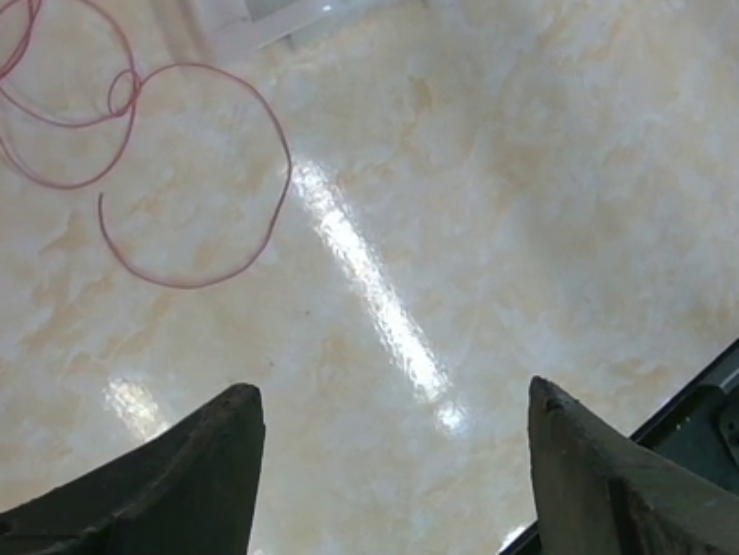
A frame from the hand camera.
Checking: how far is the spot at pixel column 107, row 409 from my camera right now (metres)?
Roughly 0.367 metres from the viewpoint.
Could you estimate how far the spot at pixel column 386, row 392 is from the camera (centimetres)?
42.6 centimetres, roughly.
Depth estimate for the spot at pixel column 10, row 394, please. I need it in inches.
About 13.8 inches from the camera.
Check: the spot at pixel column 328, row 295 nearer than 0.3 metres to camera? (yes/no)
No
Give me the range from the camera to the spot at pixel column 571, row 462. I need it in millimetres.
About 108 millimetres.
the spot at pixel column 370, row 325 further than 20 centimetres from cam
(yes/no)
Yes
